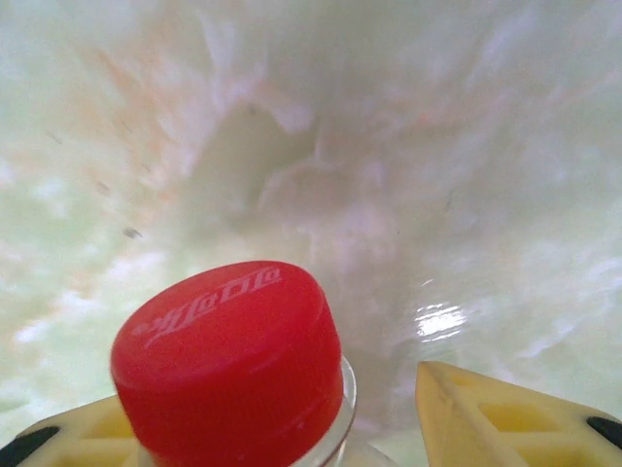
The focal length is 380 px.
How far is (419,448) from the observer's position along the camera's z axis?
0.501 feet

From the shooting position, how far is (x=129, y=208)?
0.135 meters

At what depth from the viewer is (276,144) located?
0.128 meters

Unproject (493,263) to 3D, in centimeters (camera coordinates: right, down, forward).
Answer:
(6.4, 1.0, 13.5)

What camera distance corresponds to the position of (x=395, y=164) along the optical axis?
128 mm

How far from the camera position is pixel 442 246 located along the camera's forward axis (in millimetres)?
134

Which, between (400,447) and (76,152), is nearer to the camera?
(76,152)

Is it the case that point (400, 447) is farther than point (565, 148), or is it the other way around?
point (400, 447)

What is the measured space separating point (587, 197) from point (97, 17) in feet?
0.569

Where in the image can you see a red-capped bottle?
(228, 360)

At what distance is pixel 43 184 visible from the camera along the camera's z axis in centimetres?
13.4

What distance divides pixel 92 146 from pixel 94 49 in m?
0.031

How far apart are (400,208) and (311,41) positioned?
0.204ft

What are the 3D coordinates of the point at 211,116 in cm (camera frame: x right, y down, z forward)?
(-3.4, -4.0, 12.7)

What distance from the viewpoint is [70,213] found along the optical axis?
13.6 centimetres

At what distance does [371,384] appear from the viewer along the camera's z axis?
5.80 inches
